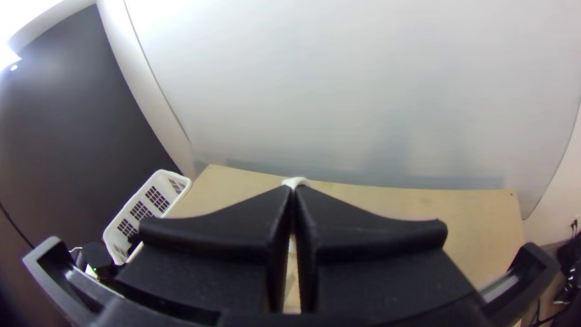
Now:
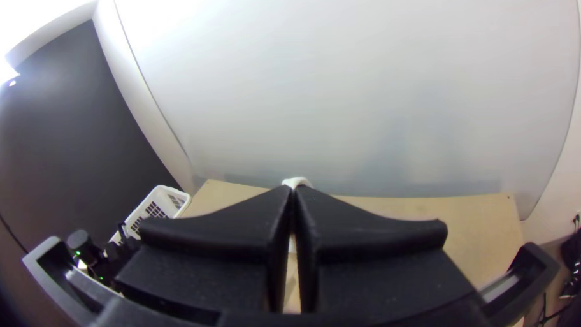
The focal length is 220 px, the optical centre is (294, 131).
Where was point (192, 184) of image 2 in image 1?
[193, 168]
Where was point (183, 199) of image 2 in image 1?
[183, 184]
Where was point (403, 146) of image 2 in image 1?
[408, 137]
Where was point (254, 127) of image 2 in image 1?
[258, 112]
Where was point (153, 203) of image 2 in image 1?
[153, 188]
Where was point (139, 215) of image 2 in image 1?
[139, 199]
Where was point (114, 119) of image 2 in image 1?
[117, 104]
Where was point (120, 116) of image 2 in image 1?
[122, 101]
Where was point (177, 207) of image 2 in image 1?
[177, 192]
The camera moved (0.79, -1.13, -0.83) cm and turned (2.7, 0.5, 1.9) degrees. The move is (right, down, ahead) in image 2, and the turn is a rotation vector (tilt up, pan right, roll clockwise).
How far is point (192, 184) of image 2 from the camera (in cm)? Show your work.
Same point in image 1: (193, 168)
Lens distortion: too large to triangulate
Depth ≈ 151.2 cm
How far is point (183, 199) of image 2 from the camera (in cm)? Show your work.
Same point in image 1: (183, 184)
Lens distortion: too large to triangulate
Depth ≈ 92.4 cm
